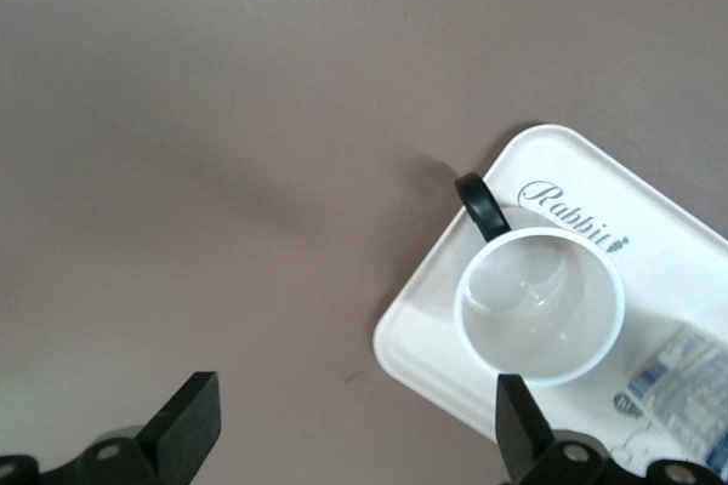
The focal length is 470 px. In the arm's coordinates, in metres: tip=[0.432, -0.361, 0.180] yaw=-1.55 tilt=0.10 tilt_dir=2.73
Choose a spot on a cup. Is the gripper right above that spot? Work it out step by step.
Cup: at (541, 306)
Where the gripper would land: (384, 259)
Offset right in the picture ~ 0.115 m
Offset up in the picture ~ -0.034 m
Picture right, in the arm's axes = (cos(yaw), sin(yaw)) = (cos(-1.55), sin(-1.55)) = (0.021, -1.000)
Picture up, in the arm's axes = (-sin(yaw), cos(yaw)) = (1.000, 0.021)
Move = offset right * picture right + offset up * picture up = 0.115 * (0.021, -1.000) + (-0.034) * (1.000, 0.021) = (-0.032, -0.116) m
Target = tip + move = (0.432, -0.361) + (-0.032, -0.116) = (0.400, -0.477) m
Length of the move = sqrt((-0.032)**2 + (-0.116)**2) = 0.120 m
Lined up (within 0.02 m)? 0.120 >= 0.02, so no
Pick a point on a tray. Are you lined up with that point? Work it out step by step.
Tray: at (420, 342)
Where the gripper would land: (384, 259)
Offset right in the picture ~ 0.027 m
Offset up in the picture ~ -0.066 m
Picture right, in the arm's axes = (cos(yaw), sin(yaw)) = (cos(-1.55), sin(-1.55)) = (0.021, -1.000)
Picture up, in the arm's axes = (-sin(yaw), cos(yaw)) = (1.000, 0.021)
Move = offset right * picture right + offset up * picture up = 0.027 * (0.021, -1.000) + (-0.066) * (1.000, 0.021) = (-0.065, -0.028) m
Target = tip + move = (0.432, -0.361) + (-0.065, -0.028) = (0.367, -0.389) m
Length of the move = sqrt((-0.065)**2 + (-0.028)**2) = 0.071 m
Lined up (within 0.02 m)? 0.071 >= 0.02, so no
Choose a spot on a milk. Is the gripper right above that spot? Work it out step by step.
Milk: at (723, 404)
Where the gripper would land: (384, 259)
Offset right in the picture ~ 0.209 m
Offset up in the picture ~ -0.073 m
Picture right, in the arm's axes = (cos(yaw), sin(yaw)) = (cos(-1.55), sin(-1.55)) = (0.021, -1.000)
Picture up, in the arm's axes = (-sin(yaw), cos(yaw)) = (1.000, 0.021)
Move = offset right * picture right + offset up * picture up = 0.209 * (0.021, -1.000) + (-0.073) * (1.000, 0.021) = (-0.069, -0.211) m
Target = tip + move = (0.432, -0.361) + (-0.069, -0.211) = (0.363, -0.572) m
Length of the move = sqrt((-0.069)**2 + (-0.211)**2) = 0.222 m
Lined up (within 0.02 m)? 0.222 >= 0.02, so no
